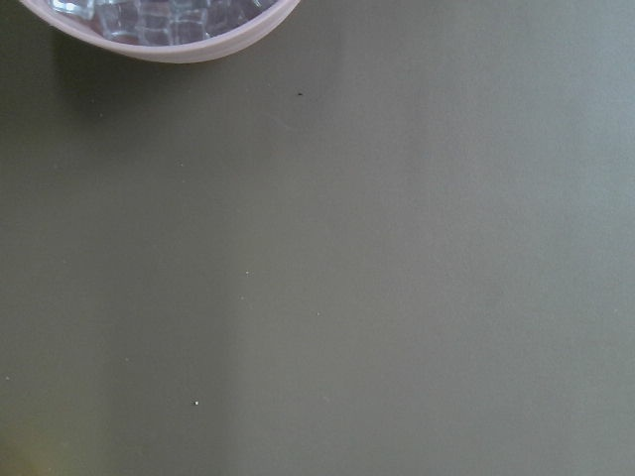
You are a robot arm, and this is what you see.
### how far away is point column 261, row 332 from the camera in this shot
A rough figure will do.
13 inches

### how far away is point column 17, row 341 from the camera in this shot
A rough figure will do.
13 inches

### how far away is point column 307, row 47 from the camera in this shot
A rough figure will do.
13 inches

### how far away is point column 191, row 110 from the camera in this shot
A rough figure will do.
13 inches

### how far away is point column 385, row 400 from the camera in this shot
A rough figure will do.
13 inches

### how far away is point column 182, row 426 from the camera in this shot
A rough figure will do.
13 inches

